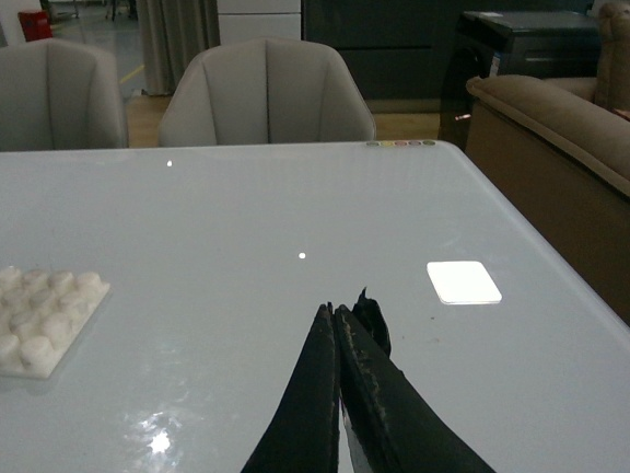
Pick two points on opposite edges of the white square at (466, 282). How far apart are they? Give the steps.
Physical span ≈ 7.2 cm
Edge pixels: (432, 282), (493, 282)
Apparent span = 493 - 432 = 61 px
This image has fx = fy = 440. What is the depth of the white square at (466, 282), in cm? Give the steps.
Depth = focal length · physical span / apparent span = 440 · 7.2 / 61 = 51.9 cm
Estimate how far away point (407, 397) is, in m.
0.069
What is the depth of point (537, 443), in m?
0.343
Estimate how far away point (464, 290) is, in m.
0.499
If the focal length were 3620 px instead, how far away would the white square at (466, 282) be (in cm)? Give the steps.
Depth = focal length · physical span / apparent span = 3620 · 7.2 / 61 = 427.3 cm
